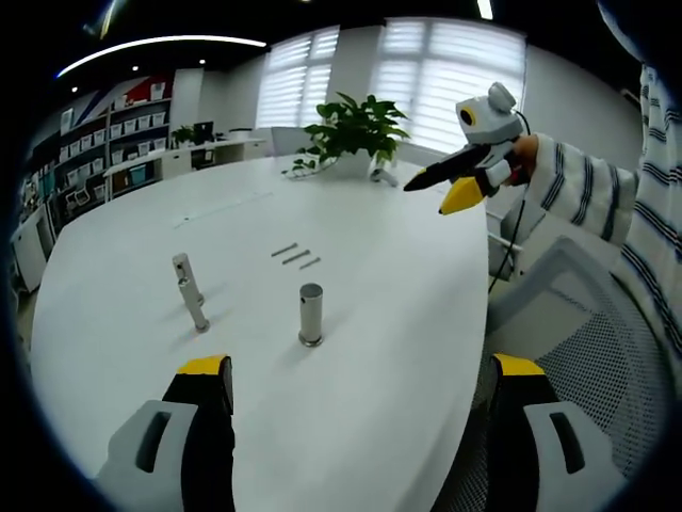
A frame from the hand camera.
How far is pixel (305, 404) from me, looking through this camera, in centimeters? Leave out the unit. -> 15.7
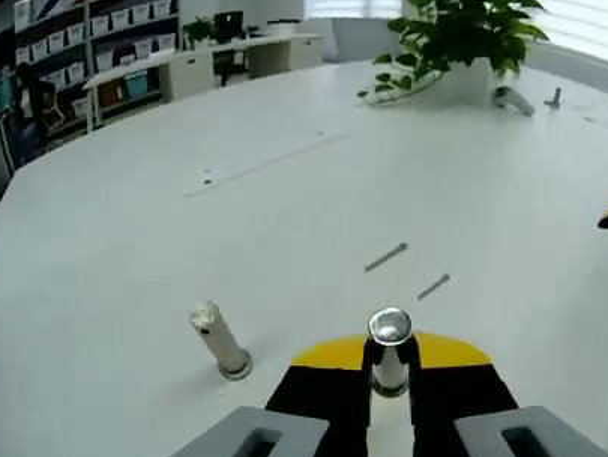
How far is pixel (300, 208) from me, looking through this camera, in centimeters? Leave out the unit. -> 36.7
